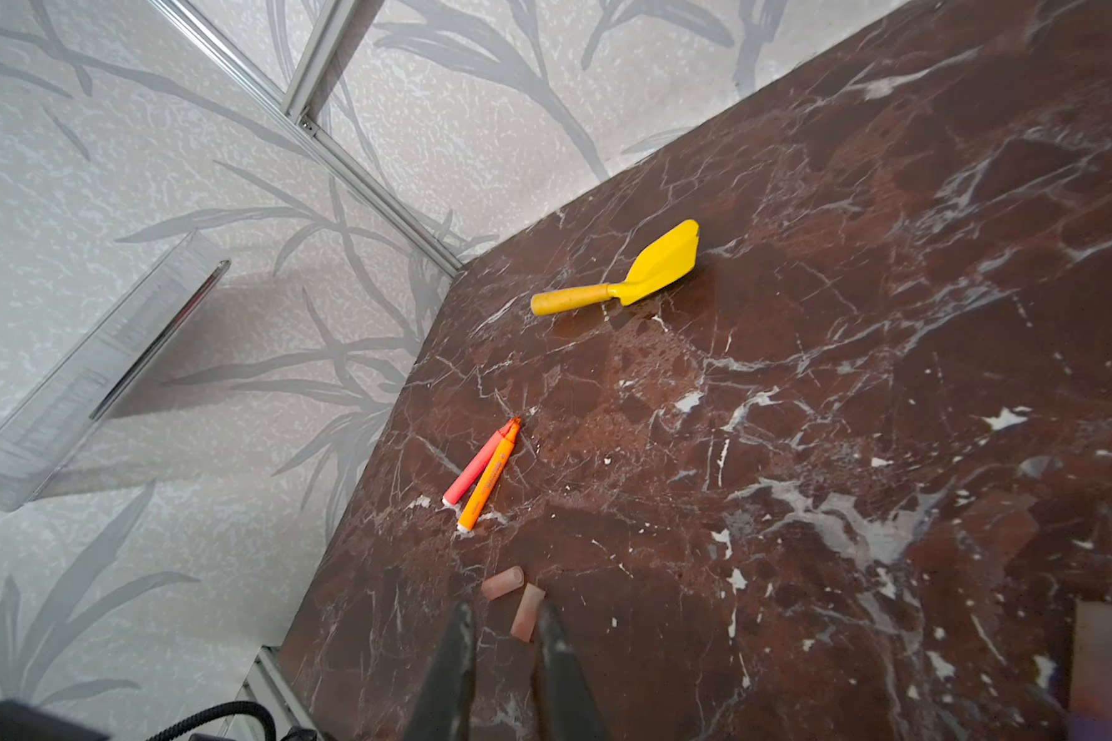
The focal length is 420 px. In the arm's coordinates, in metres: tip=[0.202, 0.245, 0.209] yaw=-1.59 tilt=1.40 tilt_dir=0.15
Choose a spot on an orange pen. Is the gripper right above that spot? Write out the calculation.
Orange pen: at (503, 452)
Going straight down, the gripper lands at: (493, 620)
Error right in the image ≈ -0.164 m (measured in the arm's xy plane; from this camera angle, the point appears right of the landing spot)
Error up in the image ≈ 0.251 m
Image right, in the arm's axes = (cos(yaw), sin(yaw)) = (cos(-1.59), sin(-1.59)) = (-0.019, -1.000)
Image up, in the arm's axes = (-sin(yaw), cos(yaw)) = (1.000, -0.019)
Move = error right · image right + error up · image up = -0.164 · (-0.019, -1.000) + 0.251 · (1.000, -0.019) = (0.254, 0.159) m
Goal = tip + move = (0.202, 0.245) + (0.254, 0.159) = (0.456, 0.404) m
Length of the move = √(0.254² + 0.159²) = 0.300 m
Lined up (within 0.02 m)? 0.300 ≥ 0.02, so no
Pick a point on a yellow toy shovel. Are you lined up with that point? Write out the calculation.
Yellow toy shovel: at (666, 259)
Going straight down, the gripper lands at: (493, 620)
Error right in the image ≈ 0.061 m
Error up in the image ≈ 0.338 m
Image right, in the arm's axes = (cos(yaw), sin(yaw)) = (cos(-1.59), sin(-1.59)) = (-0.019, -1.000)
Image up, in the arm's axes = (-sin(yaw), cos(yaw)) = (1.000, -0.019)
Move = error right · image right + error up · image up = 0.061 · (-0.019, -1.000) + 0.338 · (1.000, -0.019) = (0.337, -0.067) m
Goal = tip + move = (0.202, 0.245) + (0.337, -0.067) = (0.539, 0.178) m
Length of the move = √(0.337² + (-0.067)²) = 0.344 m
Lined up (within 0.02 m)? 0.344 ≥ 0.02, so no
